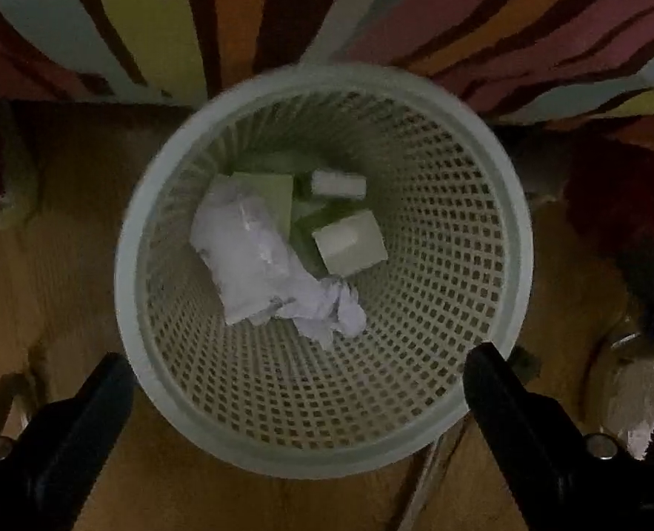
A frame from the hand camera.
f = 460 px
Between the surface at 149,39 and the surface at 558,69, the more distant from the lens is the surface at 558,69.
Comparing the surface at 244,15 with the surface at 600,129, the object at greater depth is the surface at 600,129.
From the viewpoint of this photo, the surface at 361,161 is 39.5 cm away.
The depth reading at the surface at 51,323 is 41.5 cm.
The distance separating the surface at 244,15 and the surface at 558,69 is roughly 15.3 cm.
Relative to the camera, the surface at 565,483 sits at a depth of 6.6 cm.
